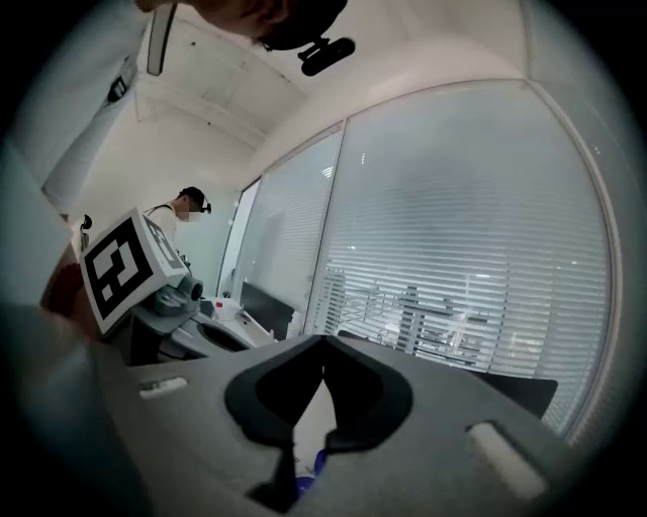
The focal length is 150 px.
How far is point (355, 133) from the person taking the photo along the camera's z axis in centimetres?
77.9

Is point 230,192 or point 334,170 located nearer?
point 334,170

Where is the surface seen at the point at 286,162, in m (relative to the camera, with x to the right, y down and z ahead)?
(-0.353, -0.915, 1.290)

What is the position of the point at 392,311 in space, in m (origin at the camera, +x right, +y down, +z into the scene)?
(0.235, 0.183, 0.480)

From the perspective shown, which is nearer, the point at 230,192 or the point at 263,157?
the point at 263,157

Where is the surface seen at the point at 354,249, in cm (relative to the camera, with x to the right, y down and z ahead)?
(13.0, -3.5, 63.9)

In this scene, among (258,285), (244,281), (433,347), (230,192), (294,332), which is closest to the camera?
(433,347)

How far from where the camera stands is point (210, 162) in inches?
76.06

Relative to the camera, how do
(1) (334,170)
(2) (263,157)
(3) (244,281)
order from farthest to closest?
(2) (263,157) → (3) (244,281) → (1) (334,170)

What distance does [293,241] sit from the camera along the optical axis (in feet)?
3.066

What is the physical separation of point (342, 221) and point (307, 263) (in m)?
0.281

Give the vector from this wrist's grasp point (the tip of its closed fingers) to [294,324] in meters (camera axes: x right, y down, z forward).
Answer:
(-0.141, 0.285, 0.625)

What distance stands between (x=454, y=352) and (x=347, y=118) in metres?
1.373

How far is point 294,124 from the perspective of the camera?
140.5 cm

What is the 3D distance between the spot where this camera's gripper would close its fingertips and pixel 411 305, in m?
0.457

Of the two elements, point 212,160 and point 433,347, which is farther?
point 212,160

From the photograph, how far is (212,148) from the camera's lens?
6.267ft

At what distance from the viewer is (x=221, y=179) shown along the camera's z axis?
208.0cm

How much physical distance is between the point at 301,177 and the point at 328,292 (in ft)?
2.810

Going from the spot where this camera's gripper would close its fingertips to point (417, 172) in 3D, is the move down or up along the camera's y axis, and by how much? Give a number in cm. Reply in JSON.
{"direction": "up", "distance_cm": 39.6}

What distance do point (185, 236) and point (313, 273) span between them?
2.233 meters

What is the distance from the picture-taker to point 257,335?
94.5 centimetres

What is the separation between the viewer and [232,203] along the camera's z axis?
86.36 inches

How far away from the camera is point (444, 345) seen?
34.5 cm

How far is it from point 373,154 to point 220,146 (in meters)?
2.788

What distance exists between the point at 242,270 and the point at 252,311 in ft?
1.748

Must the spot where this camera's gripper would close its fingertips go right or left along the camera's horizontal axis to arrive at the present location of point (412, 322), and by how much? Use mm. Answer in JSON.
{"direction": "right", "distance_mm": 293}
